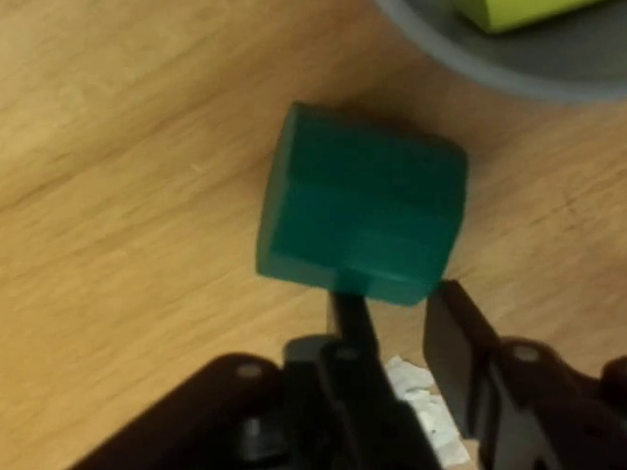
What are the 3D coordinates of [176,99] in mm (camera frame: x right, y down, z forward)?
(-33, -32, 161)

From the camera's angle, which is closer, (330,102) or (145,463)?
(145,463)

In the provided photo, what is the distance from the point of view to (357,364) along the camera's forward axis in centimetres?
12.4

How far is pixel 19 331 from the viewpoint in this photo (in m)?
0.181

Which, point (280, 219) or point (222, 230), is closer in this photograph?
point (280, 219)

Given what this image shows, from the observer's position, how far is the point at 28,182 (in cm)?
16.6

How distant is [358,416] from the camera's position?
101mm

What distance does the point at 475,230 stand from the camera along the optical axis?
0.179 m

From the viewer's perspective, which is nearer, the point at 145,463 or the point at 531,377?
the point at 145,463

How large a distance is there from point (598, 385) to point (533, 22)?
6.9 cm

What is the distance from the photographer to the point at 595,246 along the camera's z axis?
183 millimetres

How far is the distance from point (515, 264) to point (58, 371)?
0.421 feet

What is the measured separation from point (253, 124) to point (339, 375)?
0.071 metres

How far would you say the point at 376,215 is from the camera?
0.141m

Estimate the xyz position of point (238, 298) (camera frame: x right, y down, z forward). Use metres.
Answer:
(-0.020, 0.017, 0.182)

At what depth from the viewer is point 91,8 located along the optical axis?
0.152 metres

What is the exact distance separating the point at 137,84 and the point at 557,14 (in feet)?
0.303

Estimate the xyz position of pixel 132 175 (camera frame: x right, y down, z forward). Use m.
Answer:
(-0.045, -0.015, 0.167)

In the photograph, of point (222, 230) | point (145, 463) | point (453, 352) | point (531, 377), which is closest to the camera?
point (145, 463)

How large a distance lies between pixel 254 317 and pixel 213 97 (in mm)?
60

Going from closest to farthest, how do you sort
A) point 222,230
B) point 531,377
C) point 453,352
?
point 531,377 → point 453,352 → point 222,230

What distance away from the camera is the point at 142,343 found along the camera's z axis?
0.607ft

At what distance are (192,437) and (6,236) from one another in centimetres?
9.8
